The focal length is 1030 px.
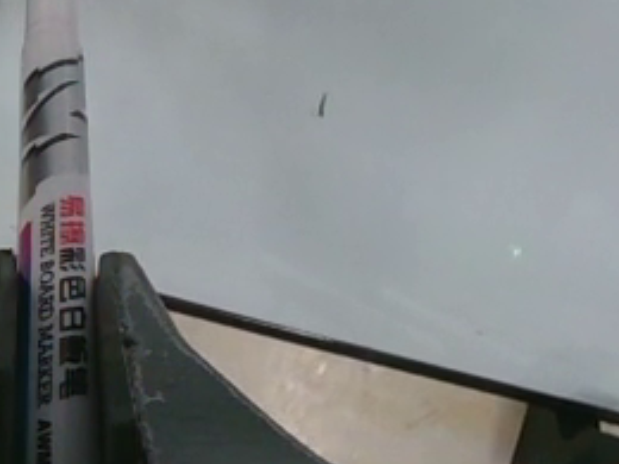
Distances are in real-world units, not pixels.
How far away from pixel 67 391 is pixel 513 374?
0.192 meters

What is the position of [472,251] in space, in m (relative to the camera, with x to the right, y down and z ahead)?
(0.035, 0.004, 0.244)

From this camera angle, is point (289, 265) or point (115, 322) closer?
point (115, 322)

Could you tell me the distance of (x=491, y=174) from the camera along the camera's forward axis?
225 mm

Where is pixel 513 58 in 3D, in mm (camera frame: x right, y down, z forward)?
(37, -33, 201)

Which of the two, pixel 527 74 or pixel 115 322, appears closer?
pixel 115 322

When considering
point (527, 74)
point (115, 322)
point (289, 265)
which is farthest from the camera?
point (289, 265)

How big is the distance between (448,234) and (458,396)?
87 millimetres

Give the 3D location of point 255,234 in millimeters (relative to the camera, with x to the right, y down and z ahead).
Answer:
(-13, 0, 245)

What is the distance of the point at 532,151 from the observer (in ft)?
0.717

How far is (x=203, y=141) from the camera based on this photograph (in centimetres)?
22.3

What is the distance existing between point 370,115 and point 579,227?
5.3cm

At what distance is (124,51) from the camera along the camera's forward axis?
207 millimetres

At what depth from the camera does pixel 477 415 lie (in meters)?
0.315

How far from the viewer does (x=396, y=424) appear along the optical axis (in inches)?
12.21

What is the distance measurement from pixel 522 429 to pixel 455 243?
0.090 meters

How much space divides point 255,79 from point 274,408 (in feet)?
0.403

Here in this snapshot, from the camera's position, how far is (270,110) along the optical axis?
0.708ft

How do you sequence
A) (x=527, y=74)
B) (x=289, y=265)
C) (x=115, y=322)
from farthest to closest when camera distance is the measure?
(x=289, y=265)
(x=527, y=74)
(x=115, y=322)

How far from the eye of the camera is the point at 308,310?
0.265 metres

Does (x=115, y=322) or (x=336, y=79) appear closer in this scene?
(x=115, y=322)

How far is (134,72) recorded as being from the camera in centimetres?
21.1

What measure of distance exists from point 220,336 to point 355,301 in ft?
0.174
